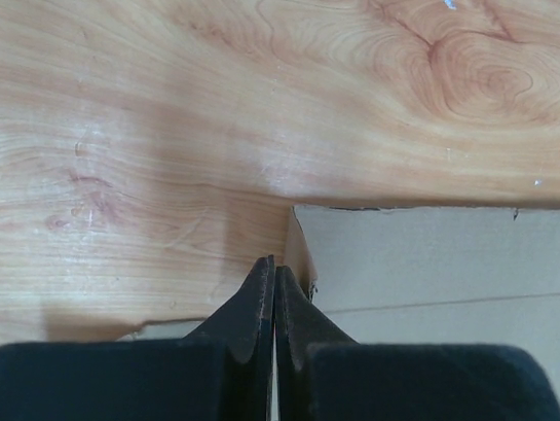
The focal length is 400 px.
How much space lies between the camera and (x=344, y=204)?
19.4 centimetres

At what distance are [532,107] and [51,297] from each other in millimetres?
249

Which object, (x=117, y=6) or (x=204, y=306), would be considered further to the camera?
(x=204, y=306)

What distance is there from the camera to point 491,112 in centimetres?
20.1

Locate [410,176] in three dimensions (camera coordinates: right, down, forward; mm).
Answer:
(65, -17, 199)

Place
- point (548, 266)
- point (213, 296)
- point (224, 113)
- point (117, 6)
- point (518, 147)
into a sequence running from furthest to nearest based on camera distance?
point (548, 266), point (518, 147), point (213, 296), point (224, 113), point (117, 6)

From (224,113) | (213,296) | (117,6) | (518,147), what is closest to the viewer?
(117,6)

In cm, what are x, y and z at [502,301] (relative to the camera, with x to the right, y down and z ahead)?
(13.4, 5.4, 23.9)

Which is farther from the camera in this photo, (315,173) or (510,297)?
(510,297)

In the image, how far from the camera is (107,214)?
165mm

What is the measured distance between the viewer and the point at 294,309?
0.314 ft

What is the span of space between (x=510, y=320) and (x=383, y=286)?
0.097m

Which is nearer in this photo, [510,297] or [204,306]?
[204,306]

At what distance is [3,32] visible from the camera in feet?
0.450

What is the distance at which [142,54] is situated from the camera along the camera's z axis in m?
0.151

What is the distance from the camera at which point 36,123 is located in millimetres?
148

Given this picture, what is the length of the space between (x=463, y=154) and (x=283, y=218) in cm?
9.9

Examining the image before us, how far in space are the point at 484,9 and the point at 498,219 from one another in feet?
0.348

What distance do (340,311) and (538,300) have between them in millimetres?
134

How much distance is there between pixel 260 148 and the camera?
175 millimetres

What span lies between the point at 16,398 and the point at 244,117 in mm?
148

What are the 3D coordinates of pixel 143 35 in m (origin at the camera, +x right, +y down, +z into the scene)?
(-0.051, -0.065, 0.149)

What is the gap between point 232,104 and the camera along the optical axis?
0.543ft
